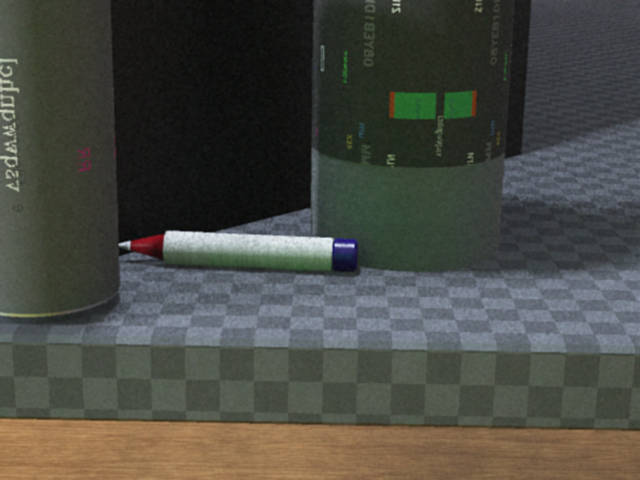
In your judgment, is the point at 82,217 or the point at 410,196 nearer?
the point at 82,217

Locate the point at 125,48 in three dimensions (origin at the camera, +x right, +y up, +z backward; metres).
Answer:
(-0.072, 0.071, -0.451)

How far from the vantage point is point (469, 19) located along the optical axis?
1.425 feet

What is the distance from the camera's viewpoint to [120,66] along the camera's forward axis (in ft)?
1.480

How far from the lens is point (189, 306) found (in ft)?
1.373

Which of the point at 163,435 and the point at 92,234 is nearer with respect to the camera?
the point at 92,234

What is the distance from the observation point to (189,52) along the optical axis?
0.473m

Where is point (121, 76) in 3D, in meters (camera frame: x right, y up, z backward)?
(-0.073, 0.060, -0.452)

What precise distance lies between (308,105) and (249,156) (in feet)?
0.124

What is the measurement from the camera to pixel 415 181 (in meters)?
0.448

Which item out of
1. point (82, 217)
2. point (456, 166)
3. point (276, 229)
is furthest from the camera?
point (276, 229)

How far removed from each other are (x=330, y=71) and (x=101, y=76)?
97 mm

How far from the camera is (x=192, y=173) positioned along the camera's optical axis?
487 millimetres

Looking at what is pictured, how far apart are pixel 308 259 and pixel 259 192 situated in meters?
0.073

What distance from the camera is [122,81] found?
45.3 centimetres

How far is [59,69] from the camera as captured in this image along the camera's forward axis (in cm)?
37.6

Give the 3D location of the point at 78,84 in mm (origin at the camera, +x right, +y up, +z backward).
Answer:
(-75, 48, -381)

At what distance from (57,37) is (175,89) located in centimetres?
10.2

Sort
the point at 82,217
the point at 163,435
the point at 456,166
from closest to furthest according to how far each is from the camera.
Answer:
the point at 82,217 < the point at 456,166 < the point at 163,435

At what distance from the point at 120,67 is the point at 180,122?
0.037 meters

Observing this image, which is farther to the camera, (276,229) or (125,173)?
(276,229)

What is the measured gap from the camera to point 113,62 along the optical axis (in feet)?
1.472

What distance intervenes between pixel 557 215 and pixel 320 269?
5.24 inches
